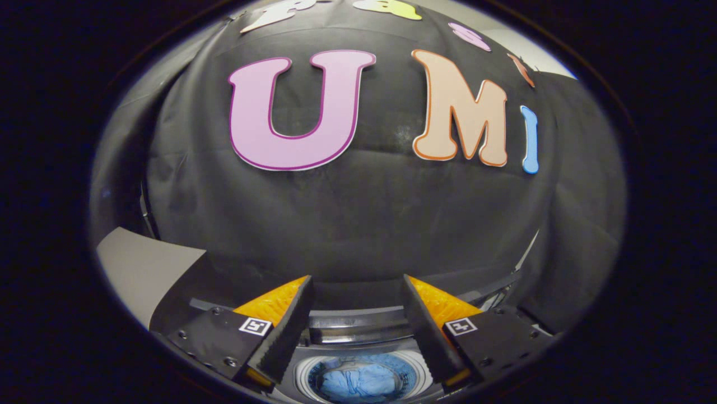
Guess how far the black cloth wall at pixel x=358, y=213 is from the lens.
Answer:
Approximately 378 millimeters
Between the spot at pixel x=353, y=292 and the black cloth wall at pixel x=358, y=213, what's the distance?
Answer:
Approximately 274 millimeters
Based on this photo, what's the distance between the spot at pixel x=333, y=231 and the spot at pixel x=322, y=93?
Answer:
Approximately 320 millimeters
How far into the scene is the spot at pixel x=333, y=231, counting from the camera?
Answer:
Approximately 390 millimeters
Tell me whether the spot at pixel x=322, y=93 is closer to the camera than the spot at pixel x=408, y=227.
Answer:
Yes
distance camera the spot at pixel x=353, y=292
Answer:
Approximately 470 millimeters
